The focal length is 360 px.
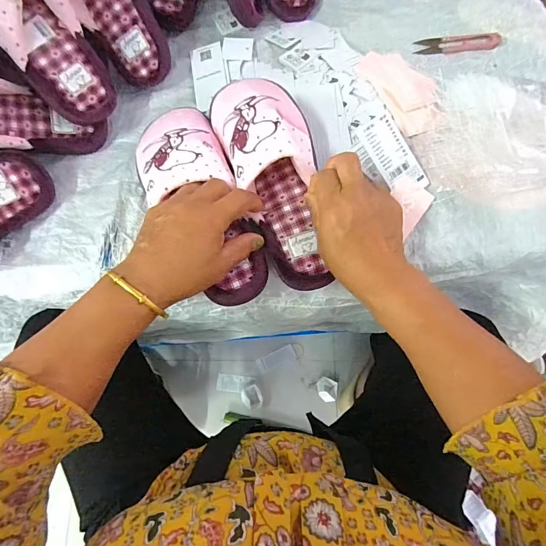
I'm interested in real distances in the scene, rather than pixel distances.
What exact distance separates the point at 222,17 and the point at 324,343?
680mm

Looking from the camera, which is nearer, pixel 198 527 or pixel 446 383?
pixel 198 527

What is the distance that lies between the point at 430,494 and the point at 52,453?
16.92 inches

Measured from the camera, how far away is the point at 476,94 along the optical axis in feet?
1.339

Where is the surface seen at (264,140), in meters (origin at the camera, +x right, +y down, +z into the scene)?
(-0.008, -0.126, 0.342)

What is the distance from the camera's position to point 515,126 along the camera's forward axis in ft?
1.275

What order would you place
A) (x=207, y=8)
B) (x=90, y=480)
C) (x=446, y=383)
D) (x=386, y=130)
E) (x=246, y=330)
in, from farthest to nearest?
1. (x=246, y=330)
2. (x=207, y=8)
3. (x=90, y=480)
4. (x=386, y=130)
5. (x=446, y=383)

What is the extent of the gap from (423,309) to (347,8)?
446 mm

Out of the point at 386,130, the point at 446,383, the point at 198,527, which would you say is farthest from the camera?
the point at 386,130

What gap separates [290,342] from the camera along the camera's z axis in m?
0.889

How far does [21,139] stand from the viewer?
1.331 feet

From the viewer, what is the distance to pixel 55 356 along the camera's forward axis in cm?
25.7

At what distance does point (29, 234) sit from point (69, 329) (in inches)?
8.92

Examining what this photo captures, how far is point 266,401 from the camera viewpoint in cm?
85.1

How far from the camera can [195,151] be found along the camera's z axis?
369 millimetres

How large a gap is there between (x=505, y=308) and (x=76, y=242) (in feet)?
1.923

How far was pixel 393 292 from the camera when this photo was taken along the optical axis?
306 millimetres

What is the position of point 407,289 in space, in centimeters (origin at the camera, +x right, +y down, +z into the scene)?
(11.4, 1.4, 30.4)

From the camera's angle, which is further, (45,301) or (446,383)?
(45,301)

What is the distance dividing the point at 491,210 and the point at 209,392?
2.307 feet

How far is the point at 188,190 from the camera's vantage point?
13.47 inches

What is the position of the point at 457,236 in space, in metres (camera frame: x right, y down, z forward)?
(0.204, -0.040, 0.396)

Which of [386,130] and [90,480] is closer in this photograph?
[386,130]
